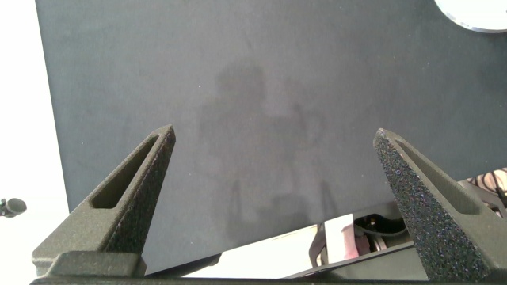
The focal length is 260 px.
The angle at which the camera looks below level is 80 degrees.
